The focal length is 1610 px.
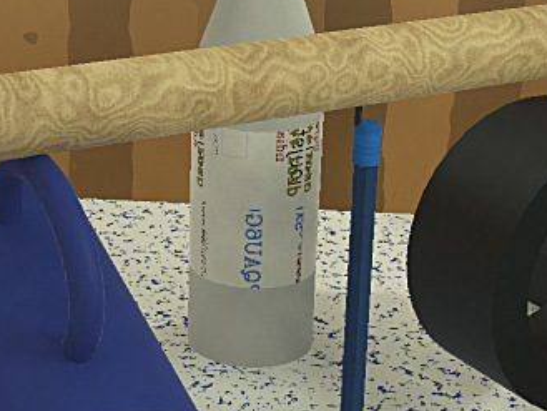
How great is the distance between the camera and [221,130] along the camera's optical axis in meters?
0.717

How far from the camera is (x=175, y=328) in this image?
2.590 ft

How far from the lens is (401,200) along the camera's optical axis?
3.896 feet

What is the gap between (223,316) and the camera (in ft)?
2.454

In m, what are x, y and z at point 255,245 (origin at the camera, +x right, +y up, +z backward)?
(-0.008, -0.018, -0.732)

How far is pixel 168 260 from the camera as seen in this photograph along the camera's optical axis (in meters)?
0.869

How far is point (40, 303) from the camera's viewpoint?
45.4cm

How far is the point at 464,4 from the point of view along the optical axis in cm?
113.5

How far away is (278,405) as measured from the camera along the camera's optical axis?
0.721 m

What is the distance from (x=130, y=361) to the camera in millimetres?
449
